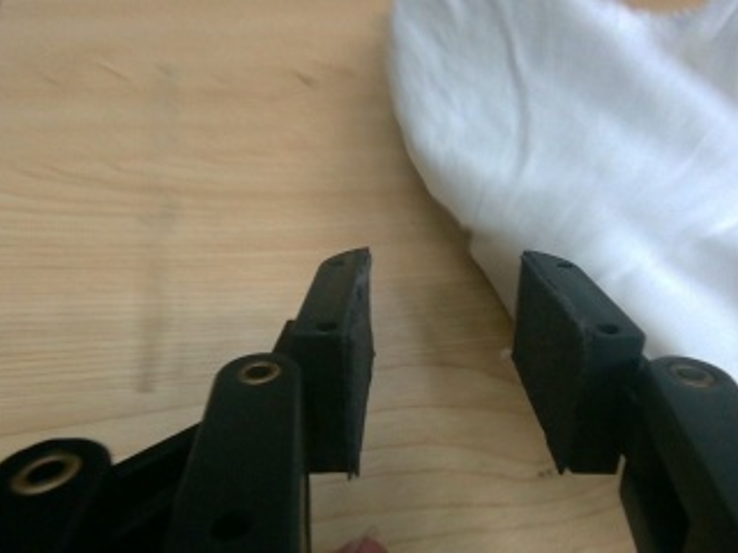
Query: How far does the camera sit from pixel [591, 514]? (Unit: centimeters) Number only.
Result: 14.3
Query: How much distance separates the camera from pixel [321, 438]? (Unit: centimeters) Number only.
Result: 8.1
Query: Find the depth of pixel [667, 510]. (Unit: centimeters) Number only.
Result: 6.3
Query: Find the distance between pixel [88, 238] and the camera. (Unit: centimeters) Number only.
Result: 18.1
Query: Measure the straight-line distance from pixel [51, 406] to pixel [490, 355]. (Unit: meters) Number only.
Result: 0.135
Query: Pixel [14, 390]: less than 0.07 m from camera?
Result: nope
